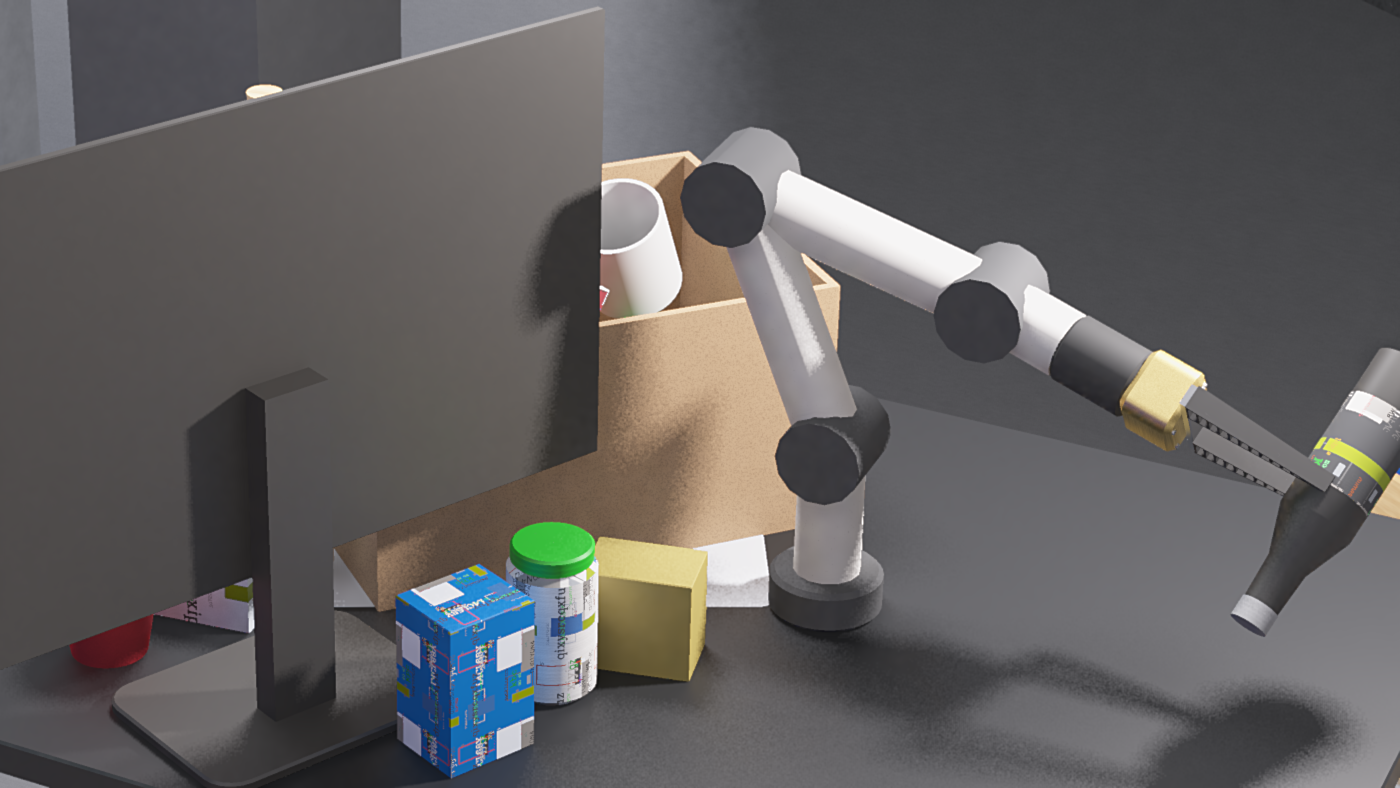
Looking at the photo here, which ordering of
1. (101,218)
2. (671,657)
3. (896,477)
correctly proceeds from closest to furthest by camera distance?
(101,218) < (671,657) < (896,477)

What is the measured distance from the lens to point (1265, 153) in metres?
5.349

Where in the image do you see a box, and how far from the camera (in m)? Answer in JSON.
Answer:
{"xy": [650, 608], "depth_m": 2.554}

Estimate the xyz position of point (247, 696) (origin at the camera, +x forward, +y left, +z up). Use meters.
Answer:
(2.521, 0.342, -0.229)

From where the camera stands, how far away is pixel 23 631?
233.5 centimetres

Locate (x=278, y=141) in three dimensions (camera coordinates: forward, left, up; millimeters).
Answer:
(2325, 294, 176)

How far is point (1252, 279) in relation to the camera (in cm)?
491.7

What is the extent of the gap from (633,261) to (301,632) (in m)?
0.467

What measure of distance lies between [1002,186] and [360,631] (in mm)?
2740

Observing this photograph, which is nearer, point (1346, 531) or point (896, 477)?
point (1346, 531)

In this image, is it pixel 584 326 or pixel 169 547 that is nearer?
pixel 169 547

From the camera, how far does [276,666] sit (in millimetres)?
2470

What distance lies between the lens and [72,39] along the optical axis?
13.151 feet

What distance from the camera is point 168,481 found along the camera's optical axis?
237.2 centimetres

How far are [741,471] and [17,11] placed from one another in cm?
254.7

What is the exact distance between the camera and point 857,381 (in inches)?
180.32

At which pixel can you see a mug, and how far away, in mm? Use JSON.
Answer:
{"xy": [636, 251], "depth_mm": 2745}

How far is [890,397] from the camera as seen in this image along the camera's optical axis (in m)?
4.540

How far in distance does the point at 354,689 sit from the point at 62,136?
9.527 ft
